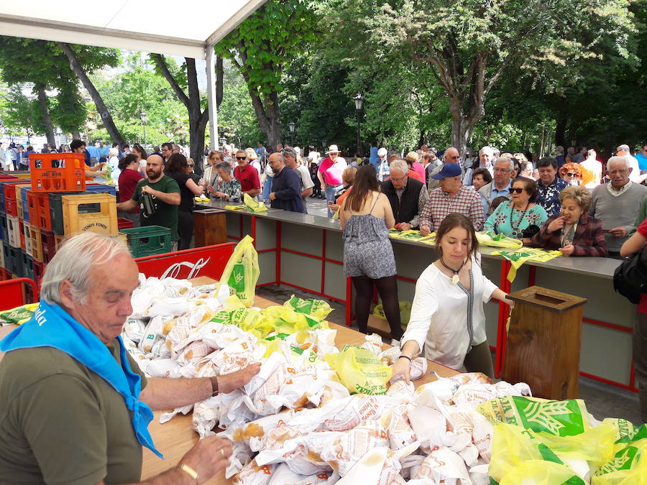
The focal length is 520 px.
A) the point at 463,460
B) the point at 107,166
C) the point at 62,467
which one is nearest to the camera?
the point at 62,467

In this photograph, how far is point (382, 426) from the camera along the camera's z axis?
1890 mm

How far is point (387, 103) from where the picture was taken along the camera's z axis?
27.0 m

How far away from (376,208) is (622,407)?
270cm

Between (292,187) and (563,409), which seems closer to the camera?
(563,409)

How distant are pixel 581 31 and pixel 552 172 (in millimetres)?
16008

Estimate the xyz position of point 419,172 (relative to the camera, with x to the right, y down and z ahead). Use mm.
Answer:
(1938, -1423, 10523)

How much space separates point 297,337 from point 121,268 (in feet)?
4.30

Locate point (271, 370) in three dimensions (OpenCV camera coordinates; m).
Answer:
(-0.22, 0.53, 2.18)

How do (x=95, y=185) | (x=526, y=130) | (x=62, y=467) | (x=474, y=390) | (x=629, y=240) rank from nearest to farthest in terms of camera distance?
(x=62, y=467) < (x=474, y=390) < (x=629, y=240) < (x=95, y=185) < (x=526, y=130)

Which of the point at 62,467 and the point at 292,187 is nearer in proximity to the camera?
the point at 62,467

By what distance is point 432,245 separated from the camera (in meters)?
5.15

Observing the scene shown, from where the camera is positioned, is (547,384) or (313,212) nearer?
(547,384)

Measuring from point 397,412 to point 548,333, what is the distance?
2.36ft

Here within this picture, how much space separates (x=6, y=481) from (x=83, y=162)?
544 centimetres

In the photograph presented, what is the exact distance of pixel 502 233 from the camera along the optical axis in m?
5.27

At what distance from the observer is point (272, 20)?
13453mm

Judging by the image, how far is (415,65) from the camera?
21.0 metres

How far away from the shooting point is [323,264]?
23.3ft

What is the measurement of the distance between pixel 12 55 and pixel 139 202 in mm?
22292

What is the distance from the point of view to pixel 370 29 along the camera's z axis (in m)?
18.9

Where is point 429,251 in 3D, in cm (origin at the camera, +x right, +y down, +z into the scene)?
(118, 10, 579)

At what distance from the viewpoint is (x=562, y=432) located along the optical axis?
1.76 m
